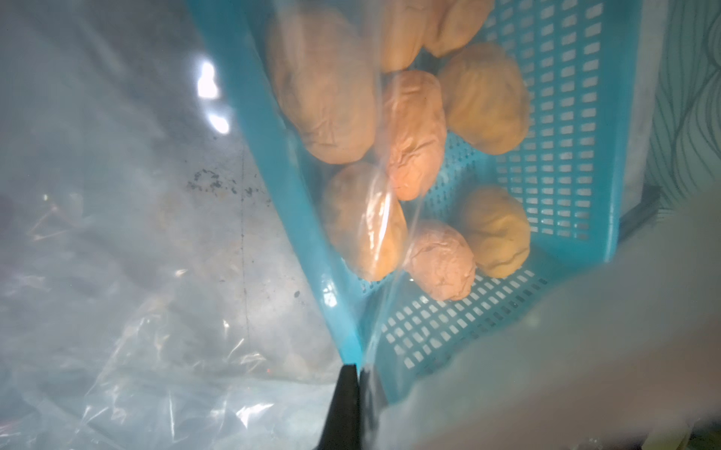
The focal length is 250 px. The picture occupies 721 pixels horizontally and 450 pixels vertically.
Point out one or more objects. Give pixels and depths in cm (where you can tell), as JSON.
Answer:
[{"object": "bag", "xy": [117, 272], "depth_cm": 17.2}, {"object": "basket", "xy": [269, 137]}]

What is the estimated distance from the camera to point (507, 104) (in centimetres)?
21.7

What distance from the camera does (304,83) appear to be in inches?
6.18

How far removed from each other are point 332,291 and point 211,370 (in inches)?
6.33

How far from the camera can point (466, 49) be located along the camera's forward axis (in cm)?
20.6

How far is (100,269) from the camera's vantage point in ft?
0.552

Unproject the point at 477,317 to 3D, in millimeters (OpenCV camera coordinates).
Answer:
(121, 81, 251)

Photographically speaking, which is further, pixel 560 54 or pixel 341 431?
pixel 560 54

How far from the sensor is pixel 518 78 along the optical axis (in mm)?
220

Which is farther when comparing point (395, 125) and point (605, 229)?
point (605, 229)

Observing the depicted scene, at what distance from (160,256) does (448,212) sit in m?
0.256

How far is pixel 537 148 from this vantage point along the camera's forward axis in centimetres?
25.0

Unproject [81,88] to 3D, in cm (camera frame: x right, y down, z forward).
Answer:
(-15.8, -7.7, 14.6)

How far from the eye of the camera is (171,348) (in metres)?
0.198

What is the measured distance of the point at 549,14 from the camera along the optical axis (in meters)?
0.203

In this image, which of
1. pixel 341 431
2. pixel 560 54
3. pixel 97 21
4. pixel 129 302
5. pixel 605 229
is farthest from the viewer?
pixel 605 229

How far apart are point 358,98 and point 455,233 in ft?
0.494

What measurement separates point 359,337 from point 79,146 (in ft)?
0.647
